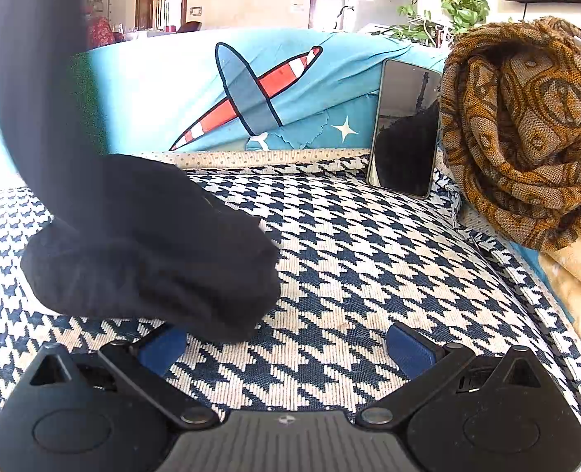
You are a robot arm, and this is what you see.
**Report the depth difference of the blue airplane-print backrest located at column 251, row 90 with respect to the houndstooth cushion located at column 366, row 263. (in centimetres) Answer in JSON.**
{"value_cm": 12.6}

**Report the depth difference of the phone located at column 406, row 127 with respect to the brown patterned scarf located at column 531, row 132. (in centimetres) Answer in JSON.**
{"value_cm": 20.2}

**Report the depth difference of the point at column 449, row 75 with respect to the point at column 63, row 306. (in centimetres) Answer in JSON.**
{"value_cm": 3.7}

